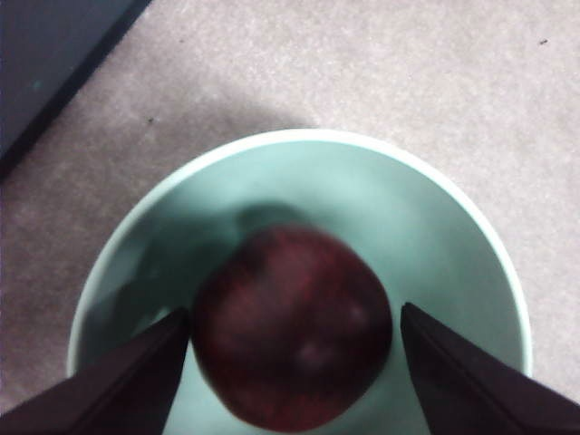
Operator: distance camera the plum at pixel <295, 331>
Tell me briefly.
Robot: Close to 9.8cm.
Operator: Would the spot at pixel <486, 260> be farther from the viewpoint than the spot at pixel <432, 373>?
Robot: Yes.
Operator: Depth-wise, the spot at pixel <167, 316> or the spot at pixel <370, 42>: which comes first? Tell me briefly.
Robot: The spot at pixel <167, 316>, I think.
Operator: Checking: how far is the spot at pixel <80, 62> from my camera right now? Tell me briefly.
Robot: It's about 15.5cm away.
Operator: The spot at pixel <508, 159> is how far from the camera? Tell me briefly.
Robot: Maybe 18.5cm.
